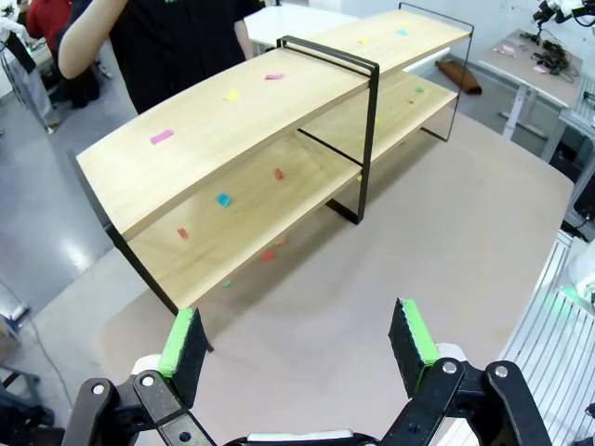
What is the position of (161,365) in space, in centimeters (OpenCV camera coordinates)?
(-4.7, 4.7, 10.2)

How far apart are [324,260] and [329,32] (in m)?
0.452

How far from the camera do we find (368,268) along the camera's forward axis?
651 millimetres

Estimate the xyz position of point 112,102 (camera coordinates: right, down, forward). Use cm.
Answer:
(-189.5, -127.7, 291.4)

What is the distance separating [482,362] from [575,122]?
1.540 meters

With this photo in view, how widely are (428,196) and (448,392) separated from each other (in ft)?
2.411

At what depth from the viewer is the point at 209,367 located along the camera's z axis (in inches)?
21.39

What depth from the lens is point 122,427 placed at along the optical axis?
8.5 centimetres

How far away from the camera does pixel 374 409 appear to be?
484 mm

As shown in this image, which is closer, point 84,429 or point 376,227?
point 84,429

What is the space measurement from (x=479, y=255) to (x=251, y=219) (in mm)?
480

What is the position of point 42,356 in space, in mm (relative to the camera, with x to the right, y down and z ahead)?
(-1387, 695, 1359)

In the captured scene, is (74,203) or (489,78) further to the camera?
(489,78)

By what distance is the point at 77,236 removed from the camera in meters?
1.855

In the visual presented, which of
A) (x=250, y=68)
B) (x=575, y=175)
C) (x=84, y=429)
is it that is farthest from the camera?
(x=575, y=175)

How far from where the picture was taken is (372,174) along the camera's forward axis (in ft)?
2.669

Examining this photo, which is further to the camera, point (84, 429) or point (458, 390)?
point (458, 390)

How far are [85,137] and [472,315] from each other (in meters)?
3.126

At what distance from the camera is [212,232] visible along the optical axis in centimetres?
52.2

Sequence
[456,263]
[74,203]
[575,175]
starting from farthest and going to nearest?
[74,203] > [575,175] > [456,263]

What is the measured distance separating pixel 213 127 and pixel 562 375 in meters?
0.907

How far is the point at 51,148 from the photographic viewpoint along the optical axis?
8.280ft

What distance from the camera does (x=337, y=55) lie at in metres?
0.473
